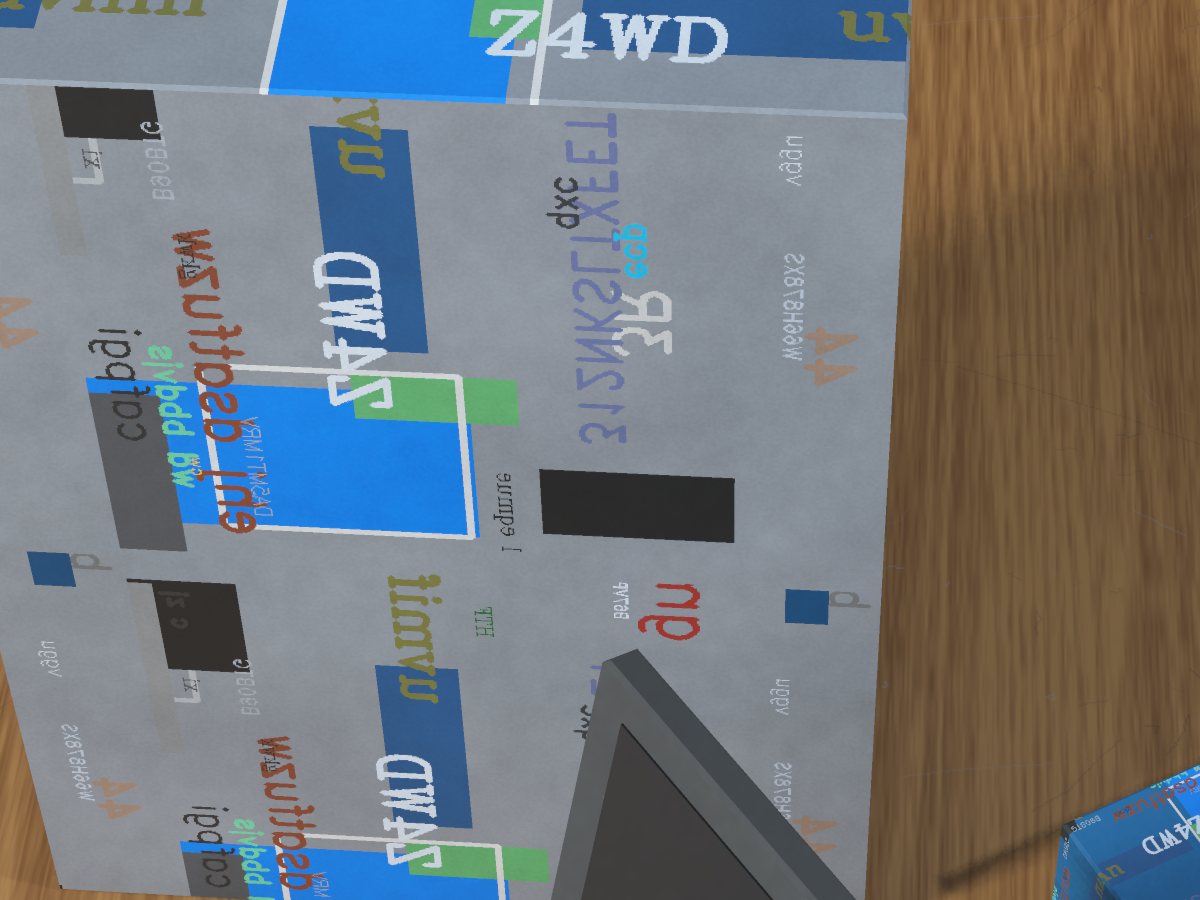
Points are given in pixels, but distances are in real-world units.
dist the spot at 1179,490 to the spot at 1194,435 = 2.0 cm
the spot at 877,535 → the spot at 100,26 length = 19.2 cm
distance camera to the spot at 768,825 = 62.3 cm
